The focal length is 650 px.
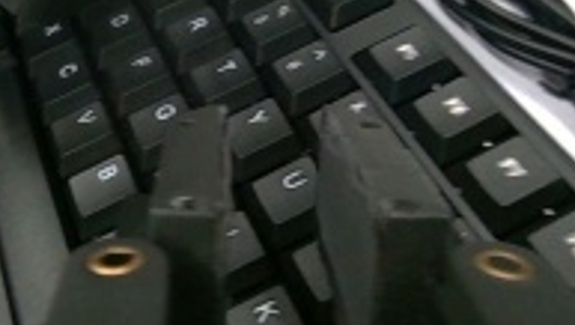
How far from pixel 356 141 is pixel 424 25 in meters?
0.085

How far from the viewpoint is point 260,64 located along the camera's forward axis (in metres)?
0.169

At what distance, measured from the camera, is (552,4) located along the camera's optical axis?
0.178 m

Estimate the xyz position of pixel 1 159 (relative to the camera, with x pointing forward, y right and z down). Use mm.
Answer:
(160, -74, -1)

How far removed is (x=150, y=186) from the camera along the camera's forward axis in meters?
0.154

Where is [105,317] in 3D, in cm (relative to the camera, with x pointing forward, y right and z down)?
(5.7, -1.6, 1.4)

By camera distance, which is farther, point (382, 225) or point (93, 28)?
point (93, 28)

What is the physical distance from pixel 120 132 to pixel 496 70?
0.335ft

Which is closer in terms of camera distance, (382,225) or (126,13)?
(382,225)

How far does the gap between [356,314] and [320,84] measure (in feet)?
0.269

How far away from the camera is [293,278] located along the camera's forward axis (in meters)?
0.136

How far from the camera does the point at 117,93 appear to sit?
0.165m

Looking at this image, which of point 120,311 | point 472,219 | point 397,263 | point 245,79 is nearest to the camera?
point 120,311

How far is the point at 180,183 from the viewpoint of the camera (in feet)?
0.251

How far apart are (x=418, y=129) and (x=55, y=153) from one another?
0.293ft

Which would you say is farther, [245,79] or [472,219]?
[245,79]

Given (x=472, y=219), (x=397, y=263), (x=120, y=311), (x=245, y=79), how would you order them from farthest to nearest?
(x=245, y=79)
(x=472, y=219)
(x=397, y=263)
(x=120, y=311)

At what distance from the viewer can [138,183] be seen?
154mm

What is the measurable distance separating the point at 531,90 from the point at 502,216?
0.180 feet

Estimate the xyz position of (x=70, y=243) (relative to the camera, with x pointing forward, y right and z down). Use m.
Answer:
(0.147, -0.050, 0.019)

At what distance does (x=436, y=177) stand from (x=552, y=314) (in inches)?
3.12

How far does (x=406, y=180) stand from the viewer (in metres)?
0.084

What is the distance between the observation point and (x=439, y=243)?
7.7cm
